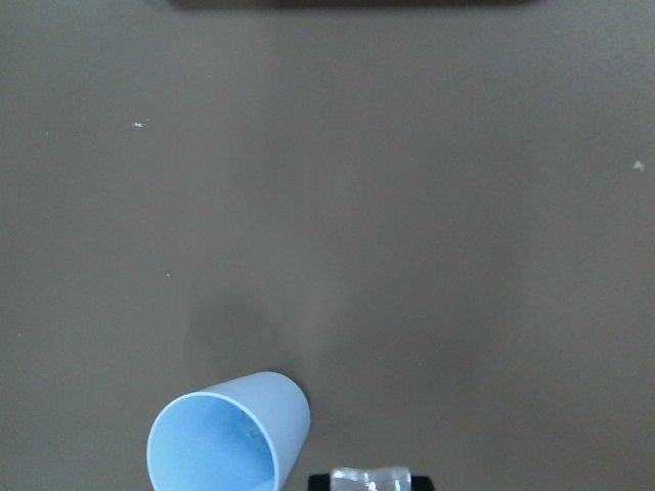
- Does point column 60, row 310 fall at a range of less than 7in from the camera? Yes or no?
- no
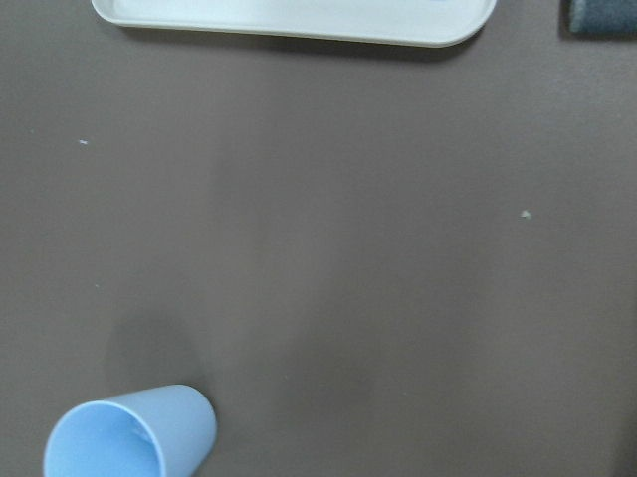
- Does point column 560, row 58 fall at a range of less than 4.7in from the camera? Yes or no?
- no
